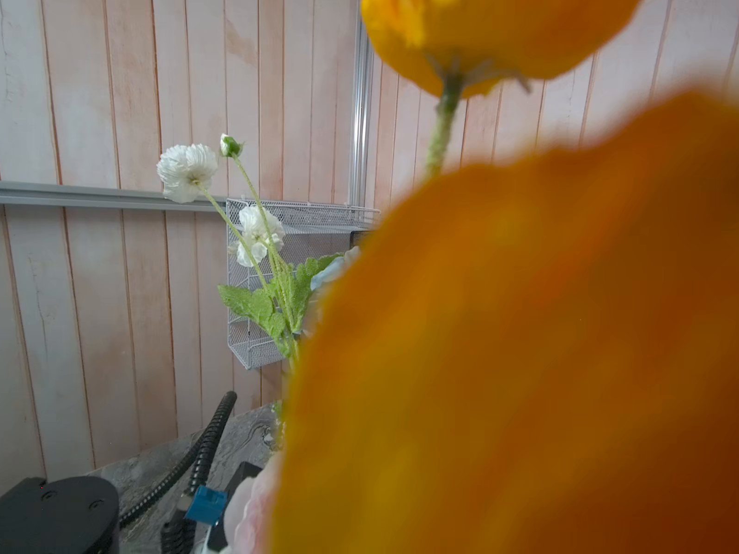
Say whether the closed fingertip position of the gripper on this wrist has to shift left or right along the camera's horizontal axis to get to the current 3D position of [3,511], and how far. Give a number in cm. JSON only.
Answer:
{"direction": "left", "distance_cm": 18.4}

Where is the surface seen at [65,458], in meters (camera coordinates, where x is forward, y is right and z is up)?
(0.541, -0.540, -0.301)

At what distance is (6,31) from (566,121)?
852 millimetres

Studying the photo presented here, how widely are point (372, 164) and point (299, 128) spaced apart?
0.211 metres

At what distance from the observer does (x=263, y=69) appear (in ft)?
2.171

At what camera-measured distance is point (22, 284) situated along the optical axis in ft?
1.553

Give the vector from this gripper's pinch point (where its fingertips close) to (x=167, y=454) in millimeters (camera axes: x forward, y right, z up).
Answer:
(469, -374, -254)

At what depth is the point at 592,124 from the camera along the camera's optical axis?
0.485 metres

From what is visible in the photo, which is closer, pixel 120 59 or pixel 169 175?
pixel 169 175

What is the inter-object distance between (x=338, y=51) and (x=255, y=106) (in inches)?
10.82

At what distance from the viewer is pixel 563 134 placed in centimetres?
51.4

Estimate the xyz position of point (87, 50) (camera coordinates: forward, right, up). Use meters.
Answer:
(0.483, -0.453, 0.341)

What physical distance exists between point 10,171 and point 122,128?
16.2cm

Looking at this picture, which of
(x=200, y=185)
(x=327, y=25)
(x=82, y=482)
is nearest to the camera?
(x=82, y=482)

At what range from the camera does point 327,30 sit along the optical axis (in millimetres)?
744

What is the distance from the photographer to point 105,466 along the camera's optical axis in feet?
1.752

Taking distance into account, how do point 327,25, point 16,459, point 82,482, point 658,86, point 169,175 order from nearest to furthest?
point 82,482
point 169,175
point 658,86
point 16,459
point 327,25

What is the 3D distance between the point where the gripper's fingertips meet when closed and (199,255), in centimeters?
64.8

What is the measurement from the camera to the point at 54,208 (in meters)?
0.483

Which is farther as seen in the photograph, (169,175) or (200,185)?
(200,185)

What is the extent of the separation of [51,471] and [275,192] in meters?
0.631

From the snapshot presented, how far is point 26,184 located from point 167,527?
549 millimetres

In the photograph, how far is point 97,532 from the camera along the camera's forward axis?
0.503ft

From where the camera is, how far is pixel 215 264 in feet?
2.140

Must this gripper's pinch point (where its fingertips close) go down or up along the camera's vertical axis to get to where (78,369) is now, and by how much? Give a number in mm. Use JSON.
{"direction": "down", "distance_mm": 101}

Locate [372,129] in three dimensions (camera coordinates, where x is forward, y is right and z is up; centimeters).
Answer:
(82.8, 0.7, 37.1)
